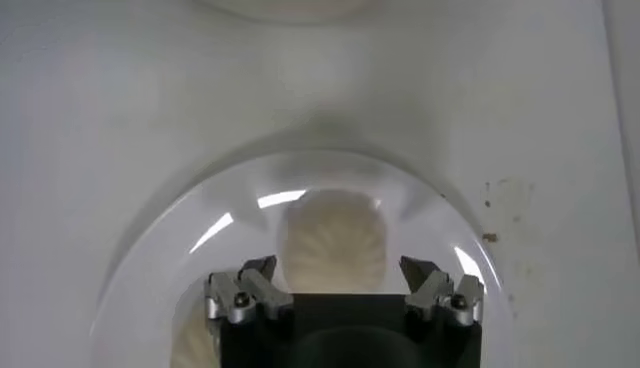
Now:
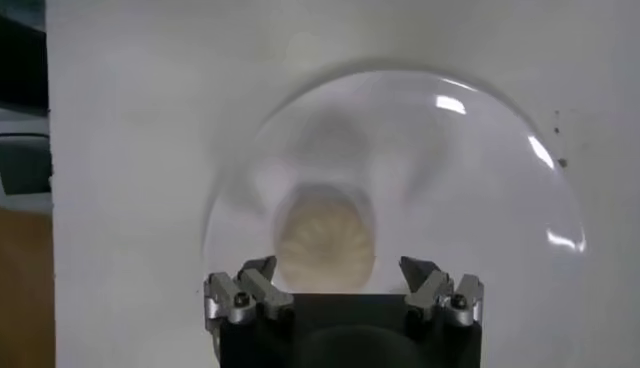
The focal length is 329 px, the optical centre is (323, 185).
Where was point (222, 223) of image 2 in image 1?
[109, 321]
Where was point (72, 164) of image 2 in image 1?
out of view
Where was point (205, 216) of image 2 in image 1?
[92, 311]
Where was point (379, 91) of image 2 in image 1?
[286, 172]
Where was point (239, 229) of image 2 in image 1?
[129, 327]
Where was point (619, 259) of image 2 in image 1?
[545, 337]
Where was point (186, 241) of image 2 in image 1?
[67, 341]
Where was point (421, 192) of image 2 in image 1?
[336, 277]
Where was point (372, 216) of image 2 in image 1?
hidden
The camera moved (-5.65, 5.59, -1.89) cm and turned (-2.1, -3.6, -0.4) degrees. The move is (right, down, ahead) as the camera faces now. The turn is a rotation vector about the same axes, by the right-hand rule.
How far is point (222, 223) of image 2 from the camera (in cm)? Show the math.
Same point in image 1: (109, 321)
Lens distortion: small
Corrected for the turn = (109, 321) rotated by (2.1, 3.6, 0.4) degrees = (139, 301)
Disparity in x = 139 - 222 = -83 px
Pixels from centre = 139 - 323 = -184 px
Depth = (focal length * move right - pixels from centre * move ahead) / disparity = (329 * (-5.65) - (-184) * (-1.89)) / (-83) = (-1858.85 - 347.76) / (-83) = -2206.61 / (-83) = 26.6 cm
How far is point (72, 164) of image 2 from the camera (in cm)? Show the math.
Same point in image 1: out of view, so can't triangulate
Estimated depth ~ 26.2 cm
